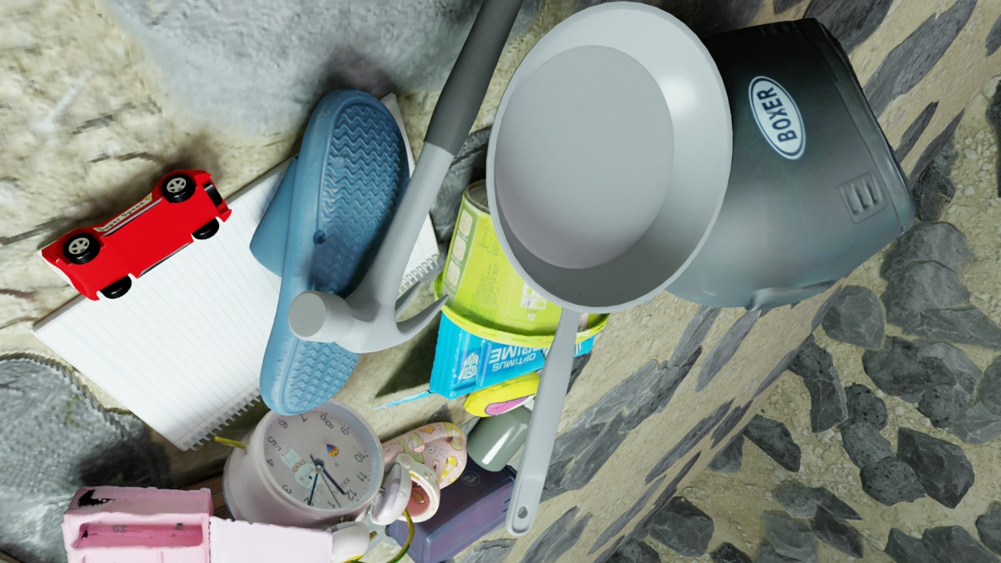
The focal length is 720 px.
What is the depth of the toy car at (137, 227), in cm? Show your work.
Edge pixels: (65, 279), (217, 189)
True size parallel to the image plane ≈ 9.4 cm
Size in pixels = √((217 − 65)² + (279 − 189)²) = 177 px
Distance = focal length × true size / size in pixels = 720 × 9.4 / 177 = 38.2 cm
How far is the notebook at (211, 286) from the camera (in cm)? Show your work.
Edge pixels: (148, 425), (430, 216)
True size parallel to the image plane ≈ 24.0 cm
Size in pixels = √((430 − 148)² + (425 − 216)²) = 351 px
Distance = focal length × true size / size in pixels = 720 × 24.0 / 351 = 49.2 cm
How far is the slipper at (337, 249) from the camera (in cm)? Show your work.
Edge pixels: (364, 91), (273, 410)
True size parallel to the image plane ≈ 21.0 cm
Size in pixels = √((364 − 273)² + (410 − 91)²) = 332 px
Distance = focal length × true size / size in pixels = 720 × 21.0 / 332 = 45.5 cm
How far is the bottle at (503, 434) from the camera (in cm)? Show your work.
Edge pixels: (524, 404), (477, 464)
True size parallel to the image plane ≈ 9.5 cm
Size in pixels = √((524 − 477)² + (464 − 404)²) = 76 px
Distance = focal length × true size / size in pixels = 720 × 9.5 / 76 = 90.0 cm
